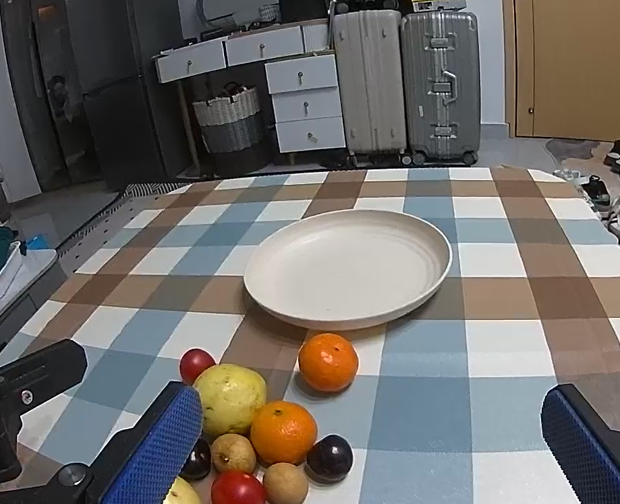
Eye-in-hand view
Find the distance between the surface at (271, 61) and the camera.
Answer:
1.77 meters.
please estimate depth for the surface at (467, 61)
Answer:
1.54 meters.
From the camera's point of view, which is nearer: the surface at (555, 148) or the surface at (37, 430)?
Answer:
The surface at (37, 430).
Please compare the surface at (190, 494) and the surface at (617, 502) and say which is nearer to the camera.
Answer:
The surface at (617, 502).
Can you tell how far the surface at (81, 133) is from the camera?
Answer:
2.23 meters.
